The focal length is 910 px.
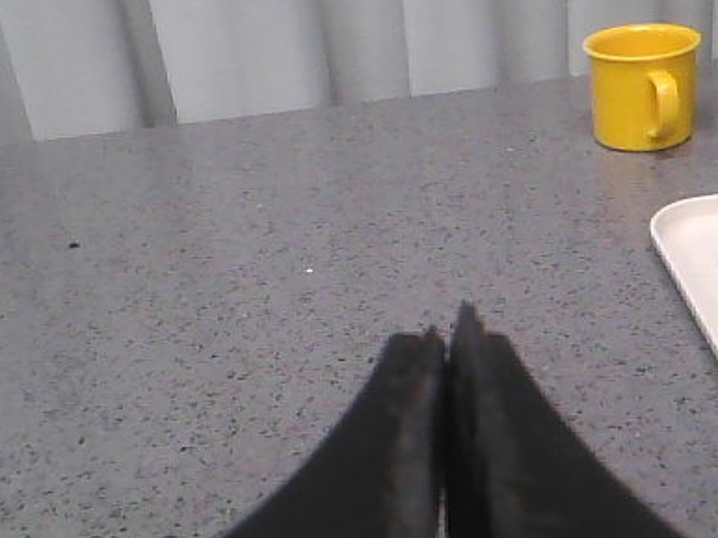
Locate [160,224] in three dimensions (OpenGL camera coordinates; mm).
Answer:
(-125, 29, -597)

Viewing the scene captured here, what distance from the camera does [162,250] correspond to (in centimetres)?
56.4

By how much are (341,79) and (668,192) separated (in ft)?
1.08

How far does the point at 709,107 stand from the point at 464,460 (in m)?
0.60

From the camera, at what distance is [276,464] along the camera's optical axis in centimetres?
37.6

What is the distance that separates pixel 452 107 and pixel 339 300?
29.1cm

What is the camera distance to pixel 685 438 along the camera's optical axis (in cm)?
34.7

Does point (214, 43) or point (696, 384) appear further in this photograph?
point (214, 43)

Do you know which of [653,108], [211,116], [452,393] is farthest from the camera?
[211,116]

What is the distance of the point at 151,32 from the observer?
29.46 inches

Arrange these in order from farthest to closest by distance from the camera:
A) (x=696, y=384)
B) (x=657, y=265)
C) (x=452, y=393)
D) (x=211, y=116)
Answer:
1. (x=211, y=116)
2. (x=657, y=265)
3. (x=696, y=384)
4. (x=452, y=393)

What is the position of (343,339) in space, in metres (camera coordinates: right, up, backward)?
(-0.007, -0.034, -0.445)

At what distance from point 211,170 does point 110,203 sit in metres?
0.07

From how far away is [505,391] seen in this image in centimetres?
9.9

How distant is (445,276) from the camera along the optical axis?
482 millimetres

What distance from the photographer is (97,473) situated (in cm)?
39.1

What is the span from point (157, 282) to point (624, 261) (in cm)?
25.8

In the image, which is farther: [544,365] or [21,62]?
[21,62]

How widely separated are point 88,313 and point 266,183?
0.17 meters

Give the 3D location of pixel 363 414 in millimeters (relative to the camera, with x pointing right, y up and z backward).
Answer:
(1, -15, -96)

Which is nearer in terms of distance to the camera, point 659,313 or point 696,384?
point 696,384

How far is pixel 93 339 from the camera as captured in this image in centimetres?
48.5

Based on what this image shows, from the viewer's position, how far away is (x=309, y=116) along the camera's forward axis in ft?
2.44
